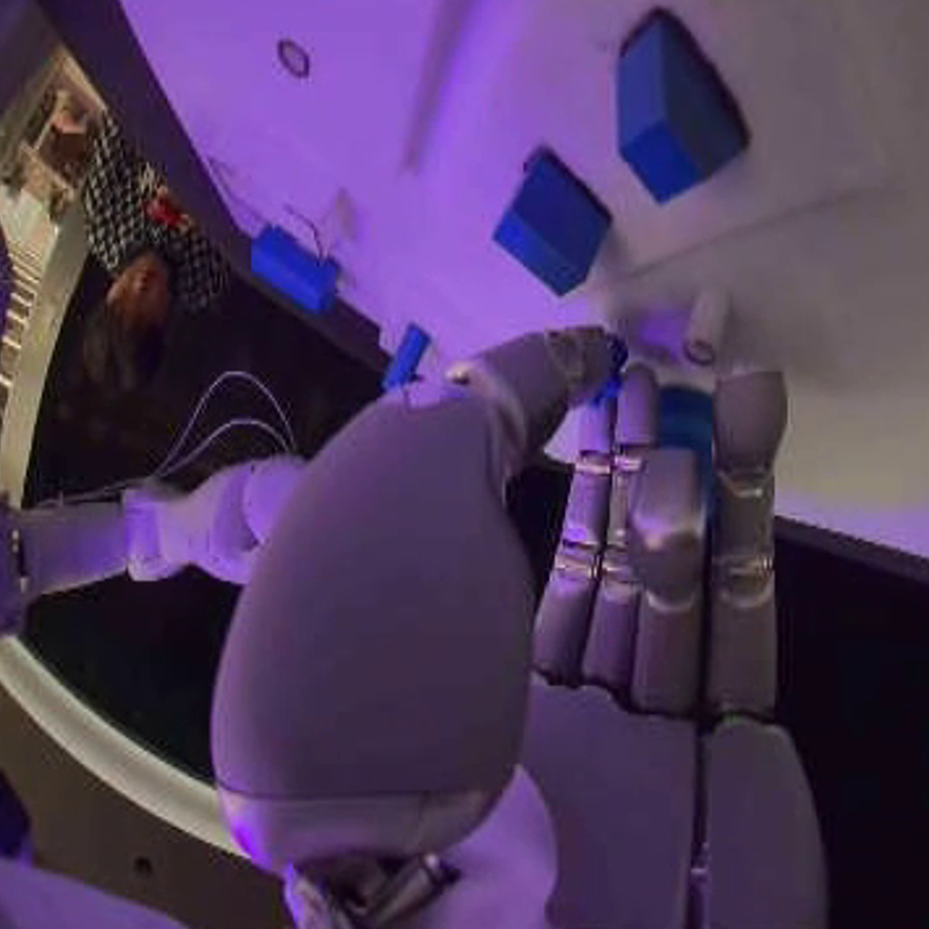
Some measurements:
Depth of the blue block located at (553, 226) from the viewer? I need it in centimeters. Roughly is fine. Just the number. 7
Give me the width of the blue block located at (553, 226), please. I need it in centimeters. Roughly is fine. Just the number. 2
